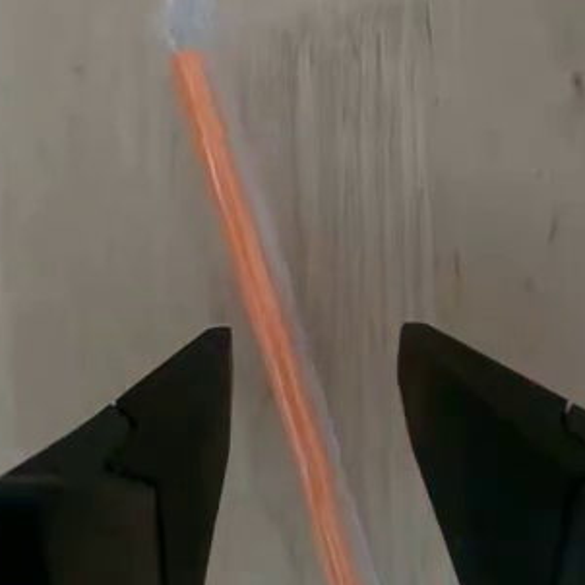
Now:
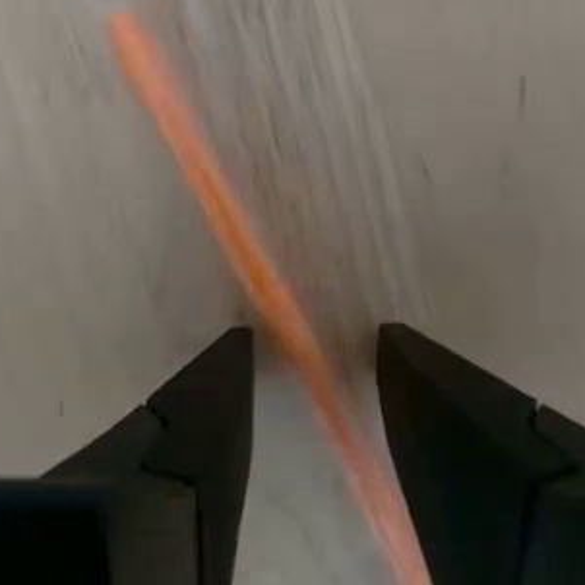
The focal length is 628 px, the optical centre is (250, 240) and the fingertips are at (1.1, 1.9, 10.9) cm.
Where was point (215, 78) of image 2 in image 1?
[309, 158]
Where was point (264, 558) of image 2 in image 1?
[242, 562]
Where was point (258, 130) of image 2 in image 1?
[332, 202]
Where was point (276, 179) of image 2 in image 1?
[337, 241]
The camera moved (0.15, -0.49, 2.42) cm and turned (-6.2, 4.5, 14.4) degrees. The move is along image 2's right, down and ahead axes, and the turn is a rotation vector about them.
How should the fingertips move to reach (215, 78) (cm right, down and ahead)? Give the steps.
Same point in image 1: (309, 158)
Lens distortion: small
Without the rotation = (309, 158) rotated by (6.2, -4.5, -14.4) degrees = (229, 82)
Shift in x = 229 - 215 = 14 px
Pixels from centre = 229 - 250 = -21 px
Depth = (focal length · move right - pixels from centre · move ahead) / shift = (628 · 0.15 - (-21) · 2.42) / 14 = (94.2 - (-50.82)) / 14 = 145.02 / 14 = 10.4 cm
Right of the camera = (x - centre x) · depth / focal length = (215 - 250) · 10.4 / 628 = -0.6 cm
Down from the camera = (y - centre y) · depth / focal length = (78 - 240) · 10.4 / 628 = -2.7 cm
Offset = (right, down, depth) - fingertips = (-0.6, -2.7, 10.4) - (1.1, 1.9, 10.9) = (-1.7, -4.6, -0.5) cm
Between the fingers? no
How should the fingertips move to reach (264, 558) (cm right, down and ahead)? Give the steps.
Same point in image 1: (242, 562)
Lens distortion: small
Without the rotation = (242, 562) rotated by (6.2, -4.5, -14.4) degrees = (263, 479)
Shift in y = 479 - 558 = -79 px
Pixels from centre = 479 - 240 = 239 px
Depth = (focal length · move down - pixels from centre · move ahead) / shift = (628 · (-0.49) - 239 · 2.42) / (-79) = (-307.72 - 578.38) / (-79) = -886.1 / (-79) = 11.2 cm
Right of the camera = (x - centre x) · depth / focal length = (264 - 250) · 11.2 / 628 = 0.2 cm
Down from the camera = (y - centre y) · depth / focal length = (558 - 240) · 11.2 / 628 = 5.7 cm
Offset = (right, down, depth) - fingertips = (0.2, 5.7, 11.2) - (1.1, 1.9, 10.9) = (-0.9, 3.8, 0.3) cm
Between the fingers? no
